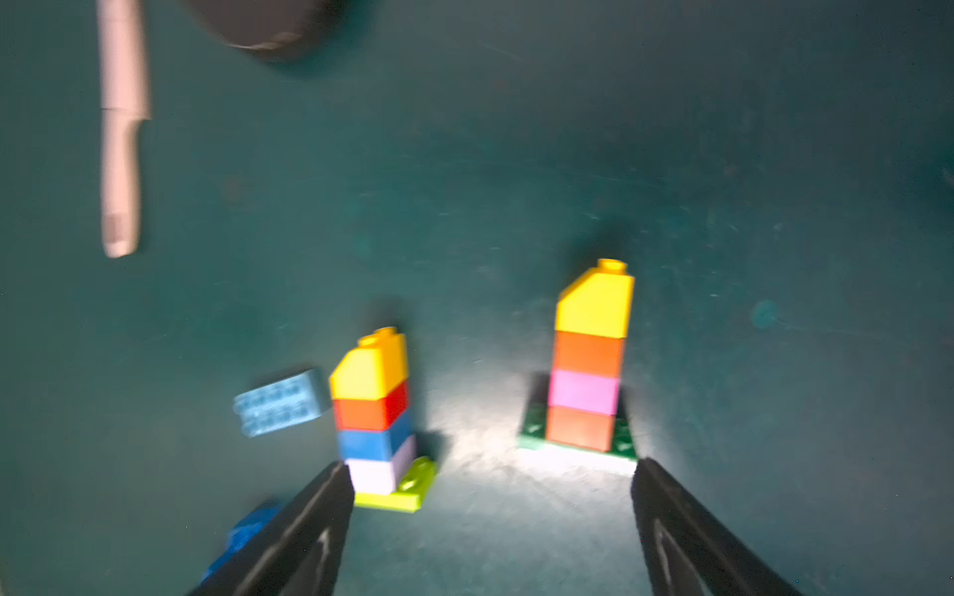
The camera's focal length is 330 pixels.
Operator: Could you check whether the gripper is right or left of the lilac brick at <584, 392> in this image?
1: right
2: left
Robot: 2
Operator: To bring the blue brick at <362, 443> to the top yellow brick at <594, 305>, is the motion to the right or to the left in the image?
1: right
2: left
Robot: 1
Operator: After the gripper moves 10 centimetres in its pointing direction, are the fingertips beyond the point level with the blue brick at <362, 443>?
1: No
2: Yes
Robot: 2
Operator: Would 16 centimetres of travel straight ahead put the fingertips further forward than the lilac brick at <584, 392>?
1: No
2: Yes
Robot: 2
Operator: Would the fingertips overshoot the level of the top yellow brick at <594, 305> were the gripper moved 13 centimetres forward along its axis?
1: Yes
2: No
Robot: 1
